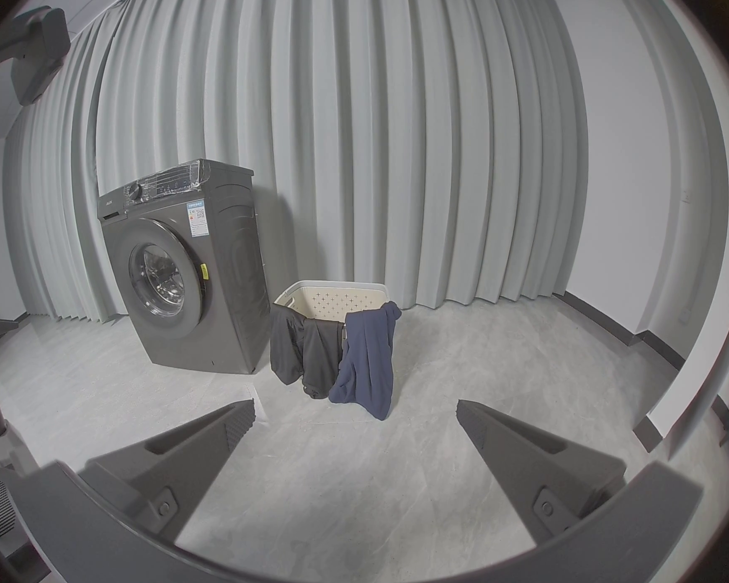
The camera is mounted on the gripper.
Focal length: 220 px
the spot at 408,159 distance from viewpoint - 100 centimeters
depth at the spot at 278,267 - 117 centimeters
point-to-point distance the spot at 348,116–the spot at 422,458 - 143 centimeters
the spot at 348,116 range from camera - 91 centimeters
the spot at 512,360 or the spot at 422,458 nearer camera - The spot at 422,458
